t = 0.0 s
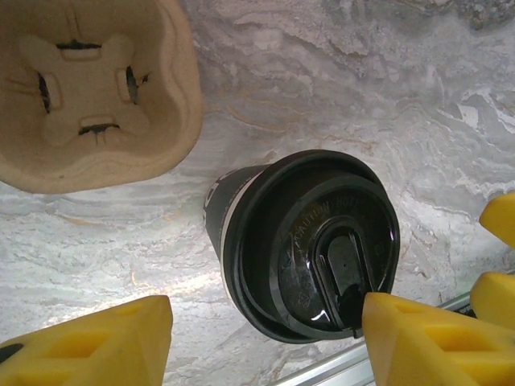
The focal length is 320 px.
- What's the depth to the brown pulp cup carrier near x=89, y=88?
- about 0.179 meters
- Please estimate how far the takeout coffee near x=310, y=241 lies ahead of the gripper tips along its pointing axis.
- about 0.037 meters
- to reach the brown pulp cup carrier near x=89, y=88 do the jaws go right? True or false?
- false
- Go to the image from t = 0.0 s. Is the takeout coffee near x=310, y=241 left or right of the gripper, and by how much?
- 0.018 meters right
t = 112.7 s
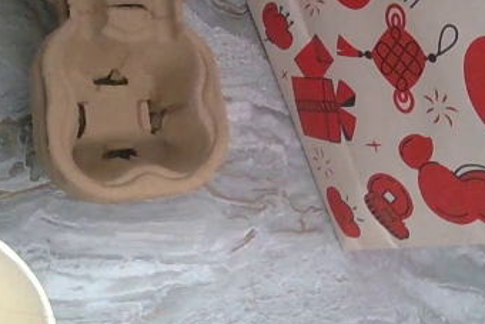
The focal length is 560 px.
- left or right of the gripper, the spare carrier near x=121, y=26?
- left
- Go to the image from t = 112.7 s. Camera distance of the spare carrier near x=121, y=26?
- about 0.316 meters
